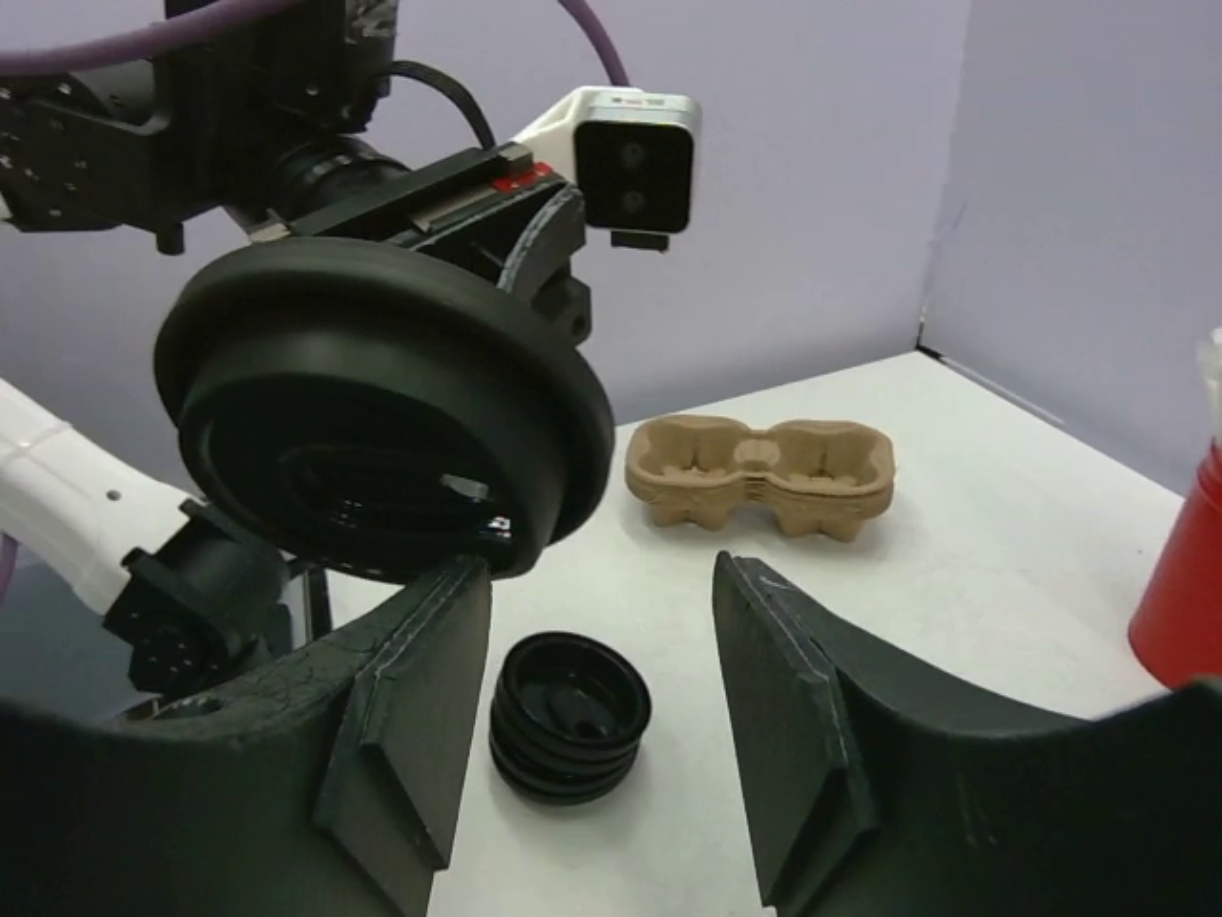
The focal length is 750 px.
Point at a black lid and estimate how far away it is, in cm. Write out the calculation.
Position in the image: (569, 705)
Edge pixels: (539, 801), (593, 640)
Apparent size = sqrt((593 - 539)^2 + (801 - 640)^2) = 170 px
Real size ≈ 9.6 cm
Distance = focal length * real size / apparent size = 750 * 9.6 / 170 = 42.4 cm
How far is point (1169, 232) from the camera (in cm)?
62.2
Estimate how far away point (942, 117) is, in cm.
79.8
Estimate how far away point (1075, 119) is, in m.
0.675
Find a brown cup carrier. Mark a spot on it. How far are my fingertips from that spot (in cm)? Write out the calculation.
Where the fingertips would meet: pixel (592, 550), depth ≈ 14.9 cm
Brown cup carrier: pixel (697, 491), depth ≈ 59.1 cm
Ahead = object depth - fingertip depth = 59.1 - 14.9 = 44.2 cm
Right of the fingertips ≈ 7.4 cm
Down from the fingertips ≈ 1.0 cm
Total distance = sqrt(ahead^2 + right^2 + down^2) = sqrt(44.2^2 + 7.4^2 + 1.0^2) = 44.8 cm
